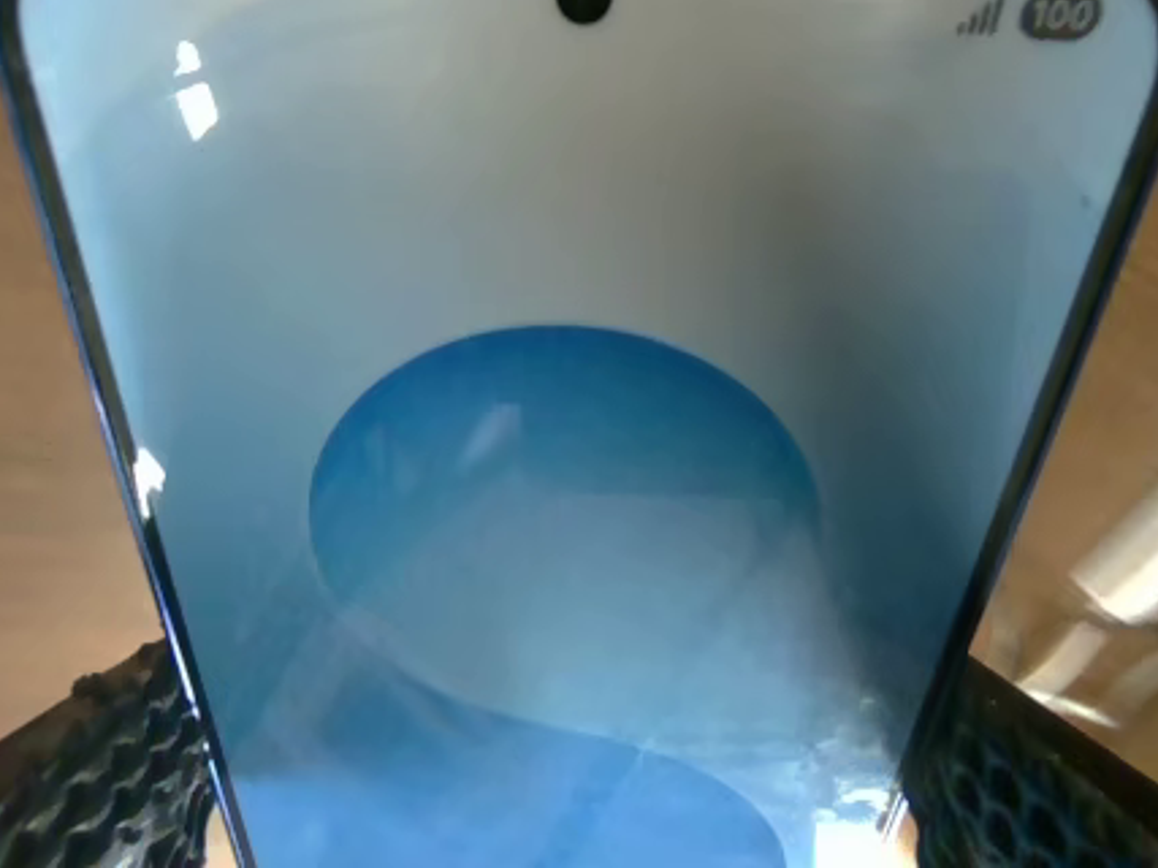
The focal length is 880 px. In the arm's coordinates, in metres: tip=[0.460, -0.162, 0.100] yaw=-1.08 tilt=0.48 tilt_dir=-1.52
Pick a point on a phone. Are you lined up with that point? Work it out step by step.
Phone: pixel (592, 207)
Spot straight below the gripper: (569, 693)
Gap right in the image: about 0.001 m
Gap up in the image: about 0.057 m
Image right, in the arm's axes = (cos(yaw), sin(yaw)) = (cos(-1.08), sin(-1.08)) = (0.471, -0.882)
Image up, in the arm's axes = (-sin(yaw), cos(yaw)) = (0.882, 0.471)
Move = gap right * image right + gap up * image up = 0.001 * (0.471, -0.882) + 0.057 * (0.882, 0.471) = (0.051, 0.026) m
New position = tip + move = (0.460, -0.162) + (0.051, 0.026) = (0.511, -0.136) m
Distance to move = sqrt(0.051^2 + 0.026^2) = 0.057 m
Lined up (within 0.02 m)? 0.057 >= 0.02, so no
